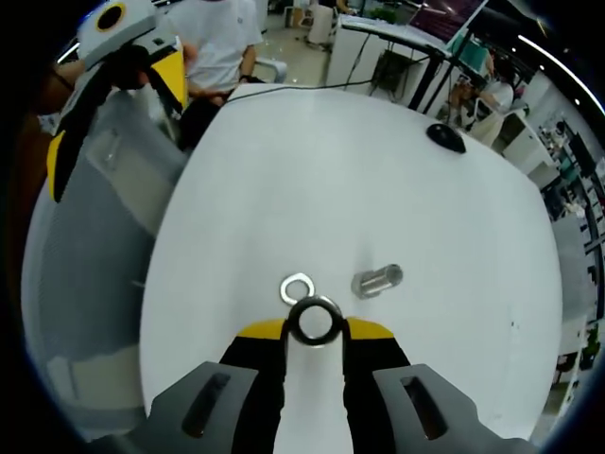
the surface at <327, 142> range from camera (centimetres)	28
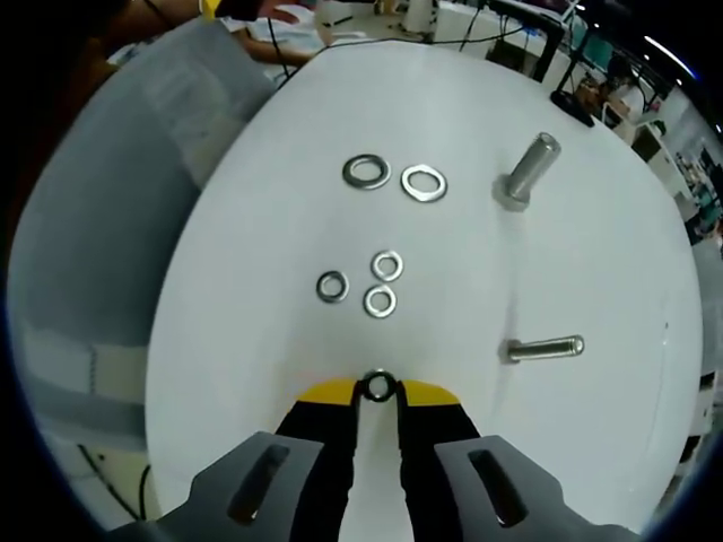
the surface at <226, 429> range from camera (centimetres)	11
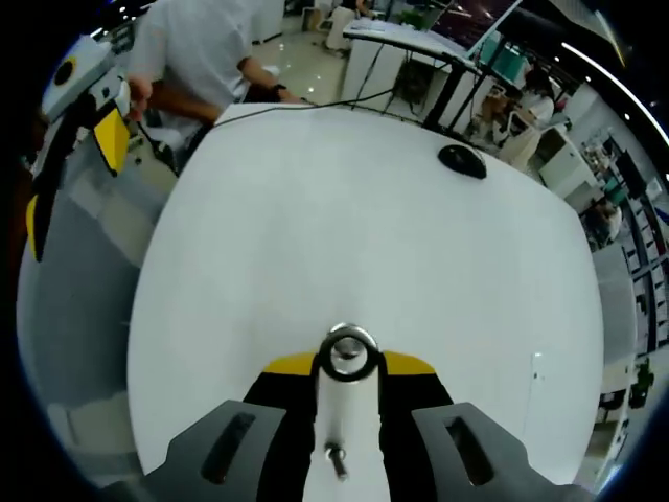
the surface at <240, 297> range from camera (centimetres)	21
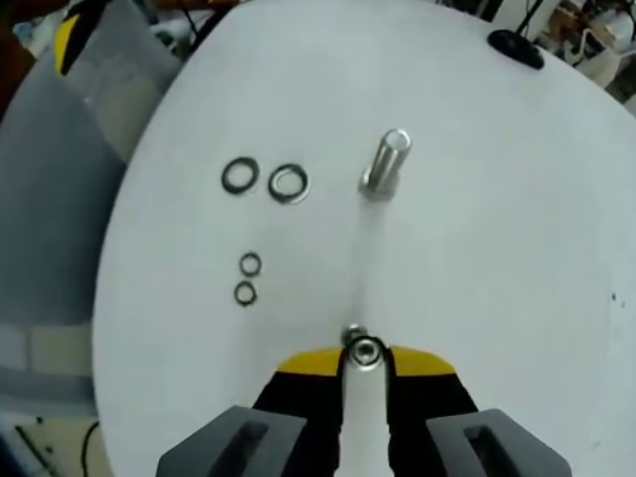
the surface at <386, 103> range from camera (centimetres)	24
